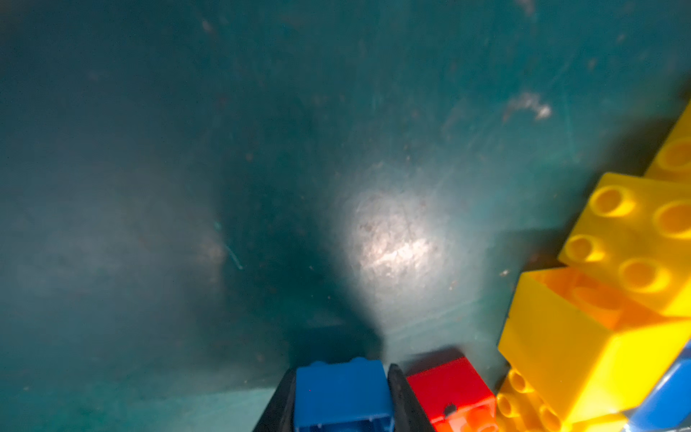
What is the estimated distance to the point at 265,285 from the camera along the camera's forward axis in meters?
0.08

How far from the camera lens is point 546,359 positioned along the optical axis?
3.44 inches

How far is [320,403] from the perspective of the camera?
0.08 metres

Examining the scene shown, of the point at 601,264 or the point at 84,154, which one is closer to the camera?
the point at 84,154

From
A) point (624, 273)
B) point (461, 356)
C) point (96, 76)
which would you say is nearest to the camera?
point (96, 76)

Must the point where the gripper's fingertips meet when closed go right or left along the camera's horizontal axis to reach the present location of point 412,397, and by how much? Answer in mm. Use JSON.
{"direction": "right", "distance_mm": 23}

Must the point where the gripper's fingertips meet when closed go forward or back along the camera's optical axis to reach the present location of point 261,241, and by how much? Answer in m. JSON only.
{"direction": "back", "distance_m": 0.021}

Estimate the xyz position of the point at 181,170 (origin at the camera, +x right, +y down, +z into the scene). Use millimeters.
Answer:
(-41, -14, 62)

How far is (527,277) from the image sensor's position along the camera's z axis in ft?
0.30

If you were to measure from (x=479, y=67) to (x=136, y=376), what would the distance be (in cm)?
14.2

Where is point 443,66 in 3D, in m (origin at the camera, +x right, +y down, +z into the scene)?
(0.026, -0.039, 0.062)

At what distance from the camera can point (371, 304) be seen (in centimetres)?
9.0

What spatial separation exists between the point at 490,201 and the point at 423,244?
26mm

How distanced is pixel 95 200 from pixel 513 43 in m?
0.11

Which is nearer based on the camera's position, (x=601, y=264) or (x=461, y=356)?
(x=601, y=264)

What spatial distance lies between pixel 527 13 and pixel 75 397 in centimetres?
17.8

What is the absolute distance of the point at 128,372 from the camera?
0.278ft

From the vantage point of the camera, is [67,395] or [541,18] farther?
[67,395]

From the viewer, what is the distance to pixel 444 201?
0.255 ft

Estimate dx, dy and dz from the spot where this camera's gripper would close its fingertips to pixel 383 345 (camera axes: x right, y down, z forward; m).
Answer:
(0.018, -0.007, 0.005)

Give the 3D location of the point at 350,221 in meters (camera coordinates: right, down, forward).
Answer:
(0.003, -0.002, 0.075)

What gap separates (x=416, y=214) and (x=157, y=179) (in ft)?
0.24

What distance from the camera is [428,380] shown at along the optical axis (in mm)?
106

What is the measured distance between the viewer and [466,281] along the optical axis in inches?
3.65

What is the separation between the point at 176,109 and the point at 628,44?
0.12m

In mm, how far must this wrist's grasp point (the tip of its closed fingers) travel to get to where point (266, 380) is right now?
30

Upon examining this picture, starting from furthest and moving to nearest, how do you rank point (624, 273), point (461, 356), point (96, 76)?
point (461, 356) → point (624, 273) → point (96, 76)
